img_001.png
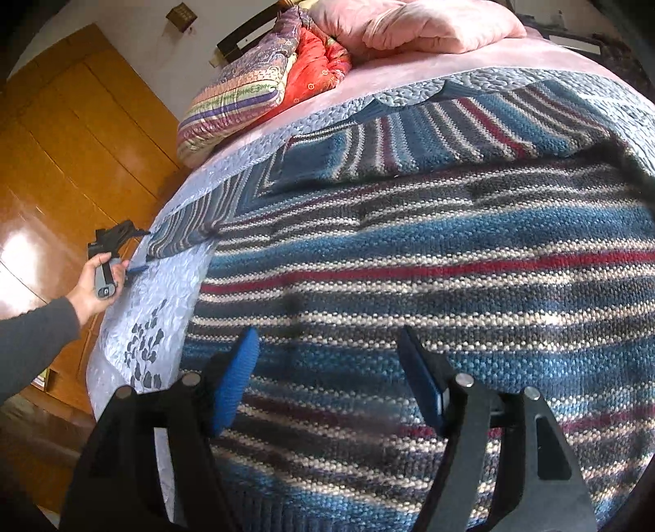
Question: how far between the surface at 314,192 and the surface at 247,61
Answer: About 0.693 metres

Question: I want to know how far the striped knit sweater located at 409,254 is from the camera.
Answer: About 0.179 metres

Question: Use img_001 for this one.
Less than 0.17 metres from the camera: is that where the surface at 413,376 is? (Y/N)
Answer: Y

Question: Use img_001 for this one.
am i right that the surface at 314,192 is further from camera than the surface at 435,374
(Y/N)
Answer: Y

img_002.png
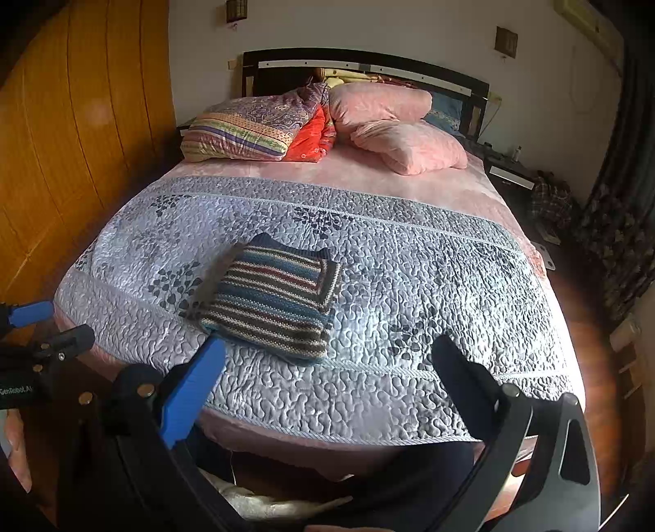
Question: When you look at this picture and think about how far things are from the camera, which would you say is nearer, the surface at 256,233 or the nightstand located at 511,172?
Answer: The surface at 256,233

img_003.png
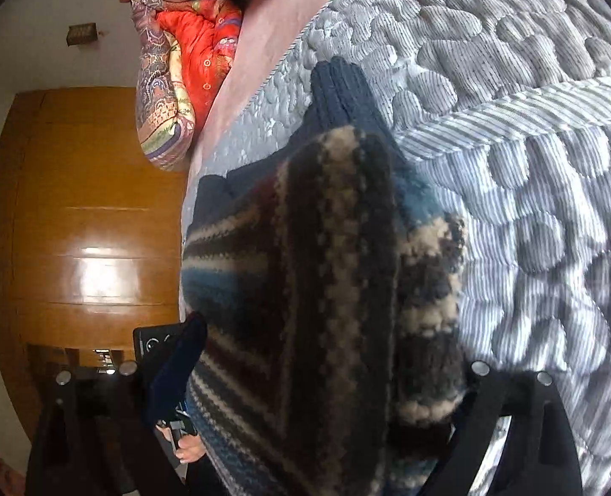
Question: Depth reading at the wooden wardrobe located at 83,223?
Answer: About 1.553 metres

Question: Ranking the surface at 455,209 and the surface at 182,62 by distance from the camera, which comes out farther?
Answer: The surface at 182,62

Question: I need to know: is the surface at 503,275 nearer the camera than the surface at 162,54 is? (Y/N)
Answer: Y

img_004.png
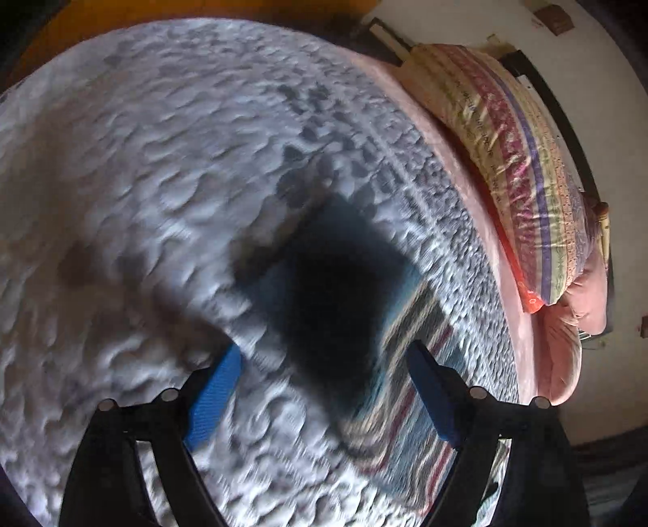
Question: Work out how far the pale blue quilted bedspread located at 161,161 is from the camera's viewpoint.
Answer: About 0.109 metres

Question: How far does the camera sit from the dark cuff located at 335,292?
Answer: About 0.155 metres

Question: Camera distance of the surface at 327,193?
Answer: About 0.169 metres

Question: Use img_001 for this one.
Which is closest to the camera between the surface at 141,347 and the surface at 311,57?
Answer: The surface at 141,347

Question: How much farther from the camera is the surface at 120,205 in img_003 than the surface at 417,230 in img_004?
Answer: 1.497 metres

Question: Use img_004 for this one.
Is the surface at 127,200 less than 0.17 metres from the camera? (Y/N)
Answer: Y

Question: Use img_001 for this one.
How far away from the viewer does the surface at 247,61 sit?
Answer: About 0.570 metres

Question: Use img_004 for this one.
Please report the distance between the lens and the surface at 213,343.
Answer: About 0.109 metres

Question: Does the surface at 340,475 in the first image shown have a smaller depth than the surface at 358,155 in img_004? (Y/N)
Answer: Y

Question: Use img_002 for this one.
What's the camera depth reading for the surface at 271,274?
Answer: About 0.535 metres

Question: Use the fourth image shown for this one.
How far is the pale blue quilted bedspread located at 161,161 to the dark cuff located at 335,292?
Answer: About 0.133 metres

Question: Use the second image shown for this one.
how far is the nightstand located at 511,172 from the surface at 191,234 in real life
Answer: About 2.065 metres

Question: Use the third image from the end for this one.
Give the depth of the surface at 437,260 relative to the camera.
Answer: About 0.703 metres

